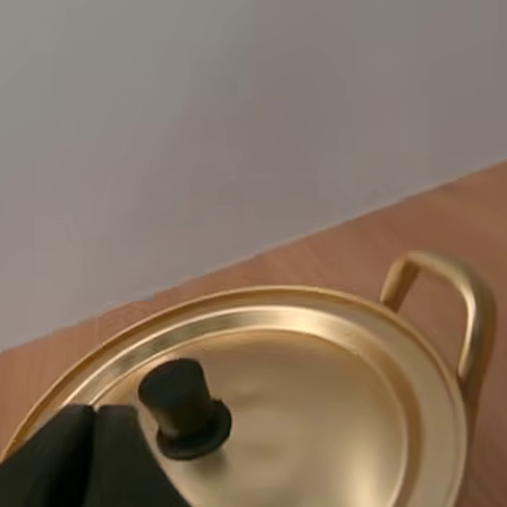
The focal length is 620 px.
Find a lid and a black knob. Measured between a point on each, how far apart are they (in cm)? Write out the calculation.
Lid: pixel (328, 469), depth ≈ 18.9 cm
Black knob: pixel (194, 422), depth ≈ 20.3 cm
Offset in the image plane ≈ 4.2 cm
Depth offset = 20.3 - 18.9 = 1.4 cm
Distance = √(offset in the image plane² + depth offset²) = √(4.2² + 1.4²) = 4.4 cm
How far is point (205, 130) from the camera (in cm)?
39.7
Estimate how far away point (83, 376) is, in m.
0.272
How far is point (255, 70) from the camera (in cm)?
38.1
